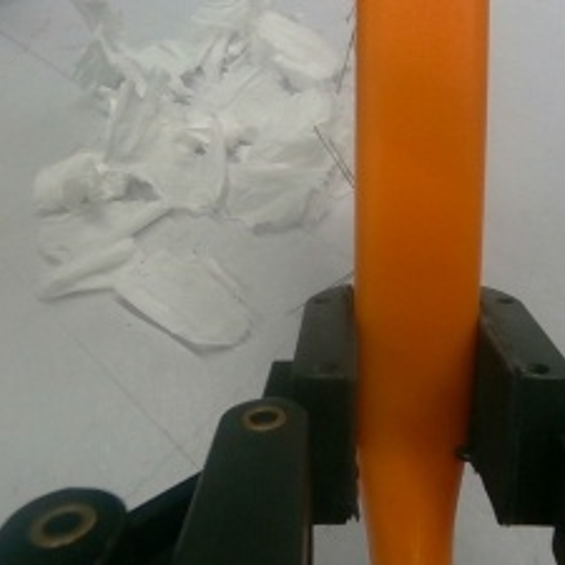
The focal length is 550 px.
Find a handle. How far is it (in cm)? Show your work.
Location: (420, 252)
Opposite edges: (355, 300), (478, 301)
Size in pixels = √((478 − 355)² + (301 − 300)²) = 123 px
Physical size ≈ 2.1 cm
Depth = focal length × physical size ÷ size in pixels = 550 × 2.1 ÷ 123 = 9.4 cm
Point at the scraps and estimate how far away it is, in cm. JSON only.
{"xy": [194, 161], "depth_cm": 25.2}
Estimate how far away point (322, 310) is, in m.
0.100
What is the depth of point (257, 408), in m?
0.074
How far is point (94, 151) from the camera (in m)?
0.265
